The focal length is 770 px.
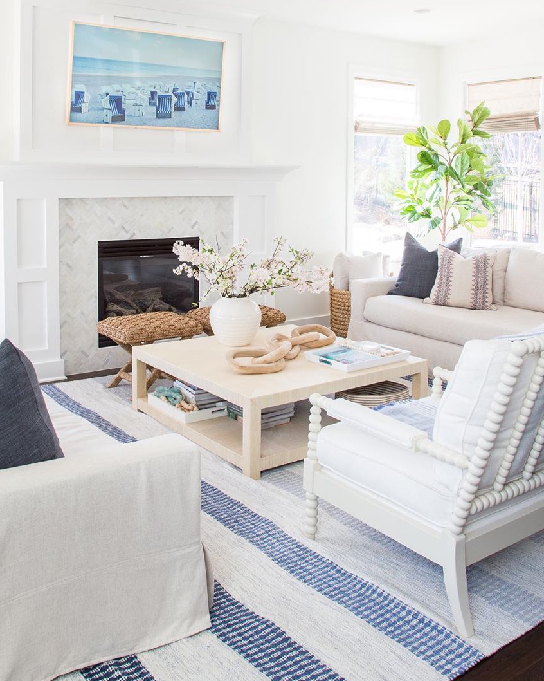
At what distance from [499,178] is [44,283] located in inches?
153

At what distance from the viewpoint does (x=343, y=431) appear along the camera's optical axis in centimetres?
267

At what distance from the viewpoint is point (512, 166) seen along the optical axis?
6.47 m

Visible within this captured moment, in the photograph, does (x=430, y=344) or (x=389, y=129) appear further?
(x=389, y=129)

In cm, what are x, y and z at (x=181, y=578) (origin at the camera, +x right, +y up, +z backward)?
(-25, -67, -218)

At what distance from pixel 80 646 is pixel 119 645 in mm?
117

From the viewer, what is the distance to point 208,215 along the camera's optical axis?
5619 millimetres

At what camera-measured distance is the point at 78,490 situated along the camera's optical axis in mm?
1941

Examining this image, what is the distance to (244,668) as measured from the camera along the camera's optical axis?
81.8 inches

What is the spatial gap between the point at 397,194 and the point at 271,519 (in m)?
4.11

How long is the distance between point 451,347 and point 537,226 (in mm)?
2051

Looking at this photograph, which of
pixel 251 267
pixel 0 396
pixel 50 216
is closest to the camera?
pixel 0 396

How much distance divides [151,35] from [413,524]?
3.94 metres

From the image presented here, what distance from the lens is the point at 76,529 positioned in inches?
76.6

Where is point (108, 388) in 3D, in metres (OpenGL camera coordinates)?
(-1.02, -0.30, -4.77)

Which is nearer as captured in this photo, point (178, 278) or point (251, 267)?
point (251, 267)

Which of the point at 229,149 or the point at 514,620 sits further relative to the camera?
the point at 229,149

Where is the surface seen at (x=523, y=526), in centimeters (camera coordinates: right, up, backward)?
(79, -58, -246)

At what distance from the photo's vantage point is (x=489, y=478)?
2.26 m

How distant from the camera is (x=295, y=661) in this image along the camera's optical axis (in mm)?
2119

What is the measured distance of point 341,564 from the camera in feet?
8.74

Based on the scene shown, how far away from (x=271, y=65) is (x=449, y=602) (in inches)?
182

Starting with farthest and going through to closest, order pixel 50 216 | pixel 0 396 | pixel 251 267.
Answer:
pixel 50 216, pixel 251 267, pixel 0 396
